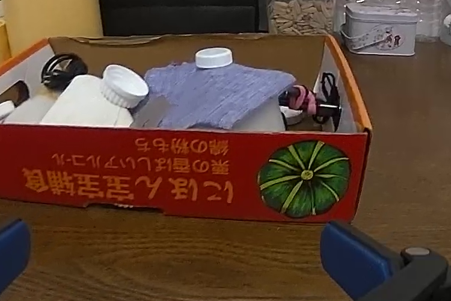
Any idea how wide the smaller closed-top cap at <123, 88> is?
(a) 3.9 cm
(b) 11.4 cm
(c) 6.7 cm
a
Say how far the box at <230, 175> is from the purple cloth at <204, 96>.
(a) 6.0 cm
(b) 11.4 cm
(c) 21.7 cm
a
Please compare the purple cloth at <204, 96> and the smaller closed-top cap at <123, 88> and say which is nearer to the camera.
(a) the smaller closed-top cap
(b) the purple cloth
b
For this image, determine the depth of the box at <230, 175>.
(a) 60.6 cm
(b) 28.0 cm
b
